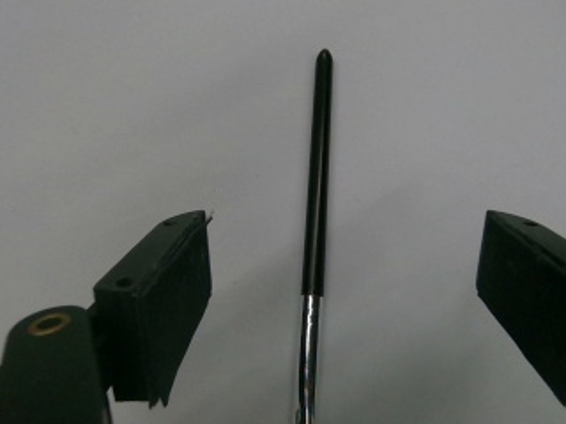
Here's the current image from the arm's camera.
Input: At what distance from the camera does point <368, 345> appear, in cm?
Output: 12.1cm
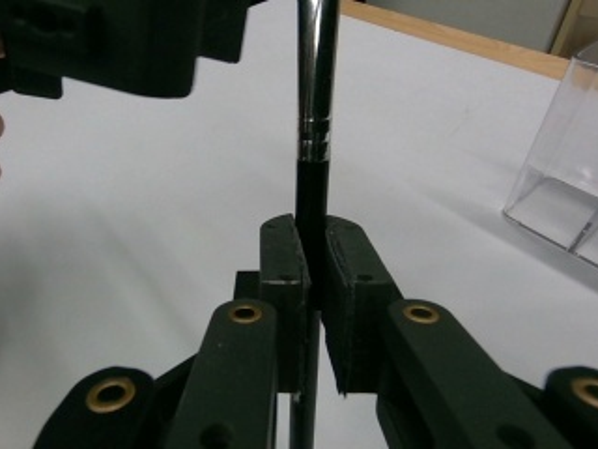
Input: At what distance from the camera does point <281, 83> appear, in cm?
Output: 39.5cm
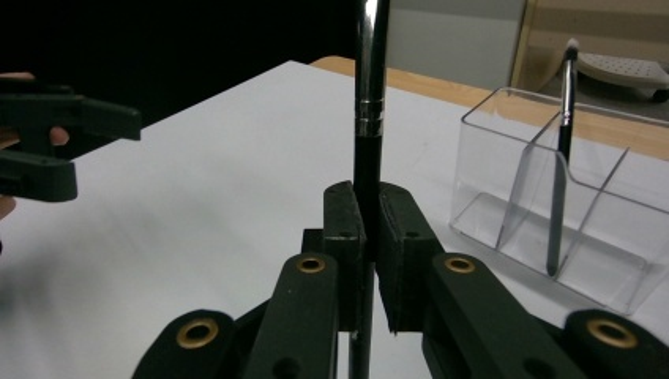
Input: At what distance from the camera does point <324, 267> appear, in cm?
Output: 6.9cm
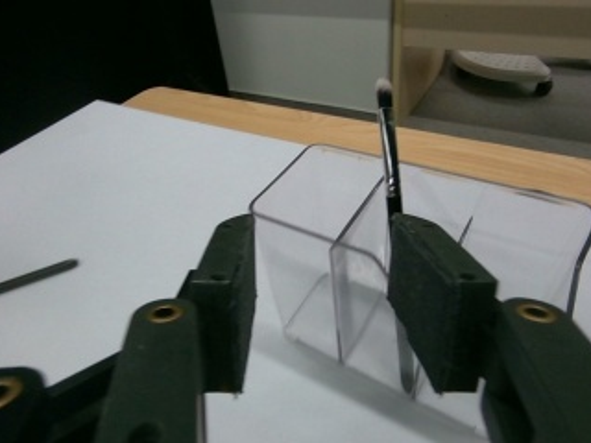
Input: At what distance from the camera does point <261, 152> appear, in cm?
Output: 40.0cm
